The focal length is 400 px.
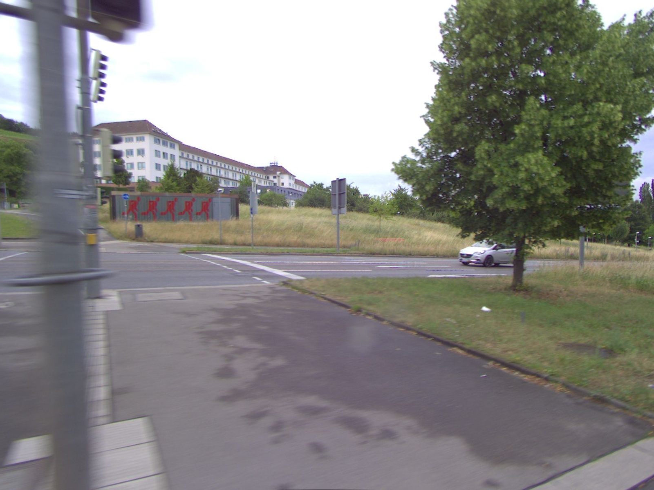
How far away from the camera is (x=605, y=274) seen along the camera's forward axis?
12.6 m

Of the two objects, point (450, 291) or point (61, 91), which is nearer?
point (61, 91)

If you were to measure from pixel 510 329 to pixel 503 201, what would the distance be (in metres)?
3.28

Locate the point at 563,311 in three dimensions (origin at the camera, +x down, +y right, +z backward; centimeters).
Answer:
(119, 440, -749)

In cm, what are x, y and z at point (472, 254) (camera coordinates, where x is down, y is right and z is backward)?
(51, 790, -2185)

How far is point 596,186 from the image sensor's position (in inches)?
349

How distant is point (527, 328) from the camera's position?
5999mm

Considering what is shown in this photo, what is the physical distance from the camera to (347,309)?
721 cm

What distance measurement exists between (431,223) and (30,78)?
188 feet

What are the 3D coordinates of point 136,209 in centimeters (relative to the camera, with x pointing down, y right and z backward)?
(-327, -1846, -3896)

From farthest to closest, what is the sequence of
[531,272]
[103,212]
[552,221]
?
[103,212]
[531,272]
[552,221]

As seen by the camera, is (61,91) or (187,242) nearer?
(61,91)

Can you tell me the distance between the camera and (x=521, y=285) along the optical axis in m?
10.3

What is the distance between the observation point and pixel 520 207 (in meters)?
9.04

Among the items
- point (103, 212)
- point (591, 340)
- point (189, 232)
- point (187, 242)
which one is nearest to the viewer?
point (591, 340)

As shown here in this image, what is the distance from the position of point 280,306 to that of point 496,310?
3883 millimetres

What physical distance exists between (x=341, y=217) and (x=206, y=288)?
37860mm

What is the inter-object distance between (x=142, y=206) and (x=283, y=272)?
3186 cm

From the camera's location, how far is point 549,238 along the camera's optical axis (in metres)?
10.8

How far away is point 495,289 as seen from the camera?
9610 mm

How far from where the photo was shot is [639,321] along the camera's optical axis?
7.20 meters

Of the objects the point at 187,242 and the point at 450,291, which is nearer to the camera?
the point at 450,291

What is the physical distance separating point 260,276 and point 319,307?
4301mm
